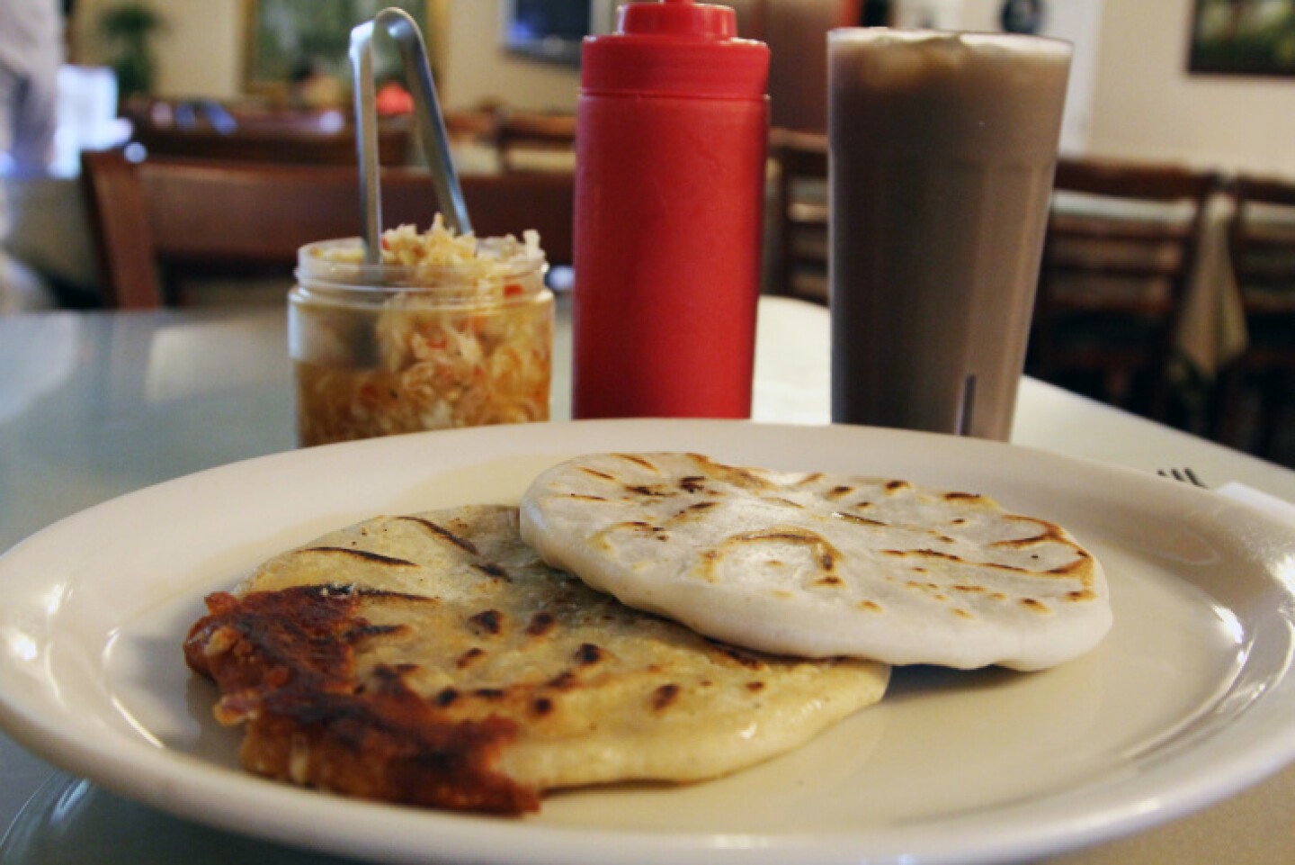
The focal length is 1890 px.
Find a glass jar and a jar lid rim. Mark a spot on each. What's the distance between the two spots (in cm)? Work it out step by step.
Glass jar: at (417, 341), depth ≈ 66.2 cm
Jar lid rim: at (409, 274), depth ≈ 66.2 cm
Offset across the image ≈ 2.4 cm
Depth offset = 66.2 - 66.2 = 0.0 cm
Total distance = √(offset across the image² + depth offset²) = √(2.4² + 0.0²) = 2.4 cm
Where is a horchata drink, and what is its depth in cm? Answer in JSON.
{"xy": [938, 220], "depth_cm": 70.3}
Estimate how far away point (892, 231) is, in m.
0.711
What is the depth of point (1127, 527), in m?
0.613
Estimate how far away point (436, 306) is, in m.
0.664
